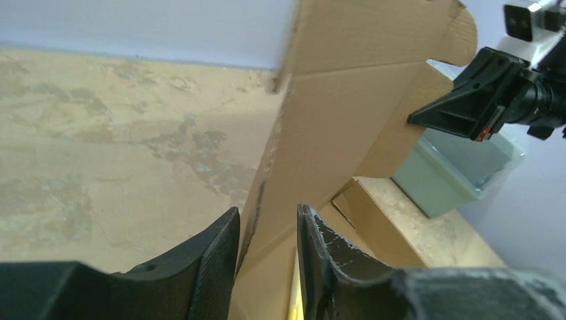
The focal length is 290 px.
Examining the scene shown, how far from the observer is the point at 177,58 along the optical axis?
0.567m

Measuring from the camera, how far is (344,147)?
0.294 meters

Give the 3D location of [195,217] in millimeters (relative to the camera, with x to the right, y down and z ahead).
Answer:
(-111, 66, 346)

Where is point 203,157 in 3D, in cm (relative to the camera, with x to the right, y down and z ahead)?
(-12.1, -0.8, 41.3)

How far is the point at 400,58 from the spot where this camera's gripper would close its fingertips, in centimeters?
18.9

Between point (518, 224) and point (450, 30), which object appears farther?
point (518, 224)

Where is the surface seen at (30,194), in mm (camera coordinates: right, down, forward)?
(-249, 31, 274)

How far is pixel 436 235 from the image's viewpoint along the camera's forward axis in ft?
1.916

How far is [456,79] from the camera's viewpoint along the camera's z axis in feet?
1.165

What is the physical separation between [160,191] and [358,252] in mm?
311

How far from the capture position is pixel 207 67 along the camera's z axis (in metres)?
0.569

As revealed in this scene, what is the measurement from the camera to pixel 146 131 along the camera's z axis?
1.289 feet

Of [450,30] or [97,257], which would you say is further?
[450,30]

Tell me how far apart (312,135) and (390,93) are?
0.413 feet

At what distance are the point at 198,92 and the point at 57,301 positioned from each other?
0.508 m

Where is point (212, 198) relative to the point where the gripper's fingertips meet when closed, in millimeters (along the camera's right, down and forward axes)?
(-90, 22, 226)

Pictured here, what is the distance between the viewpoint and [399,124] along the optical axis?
0.360 meters

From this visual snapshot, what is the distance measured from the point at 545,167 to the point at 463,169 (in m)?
0.243

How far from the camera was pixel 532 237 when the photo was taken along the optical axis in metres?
0.655

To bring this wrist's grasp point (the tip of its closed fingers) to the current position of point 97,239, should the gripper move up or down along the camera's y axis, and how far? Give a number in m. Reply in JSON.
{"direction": "down", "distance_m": 0.051}

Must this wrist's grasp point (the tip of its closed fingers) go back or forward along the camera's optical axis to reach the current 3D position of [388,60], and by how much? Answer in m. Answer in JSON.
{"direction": "forward", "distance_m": 0.084}

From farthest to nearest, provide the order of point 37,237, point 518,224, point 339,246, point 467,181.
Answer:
point 518,224 > point 467,181 > point 37,237 > point 339,246

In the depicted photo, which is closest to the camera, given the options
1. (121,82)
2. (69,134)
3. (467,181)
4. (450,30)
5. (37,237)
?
(37,237)

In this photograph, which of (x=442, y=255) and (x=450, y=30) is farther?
(x=442, y=255)

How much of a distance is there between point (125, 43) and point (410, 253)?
0.564m

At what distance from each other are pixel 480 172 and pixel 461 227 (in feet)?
0.623

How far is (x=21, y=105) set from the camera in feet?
1.078
